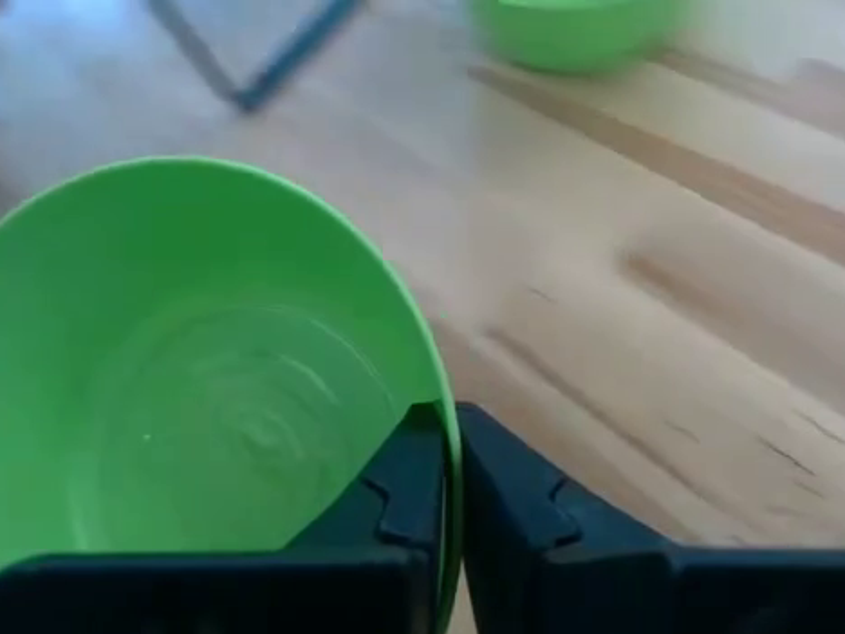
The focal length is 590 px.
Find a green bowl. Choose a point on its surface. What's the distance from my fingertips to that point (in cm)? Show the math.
Where the fingertips would meet: at (449, 428), depth ≈ 10.9 cm
Green bowl: at (553, 35), depth ≈ 22.6 cm
Forward = object depth - fingertip depth = 22.6 - 10.9 = 11.7 cm
Right of the fingertips ≈ 5.2 cm
Down from the fingertips ≈ -13.2 cm
Straight-line distance = √(forward² + right² + down²) = √(11.7² + 5.2² + (-13.2)²) = 18.4 cm
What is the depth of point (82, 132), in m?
0.336
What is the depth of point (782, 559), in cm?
3.5
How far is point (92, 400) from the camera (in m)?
0.143
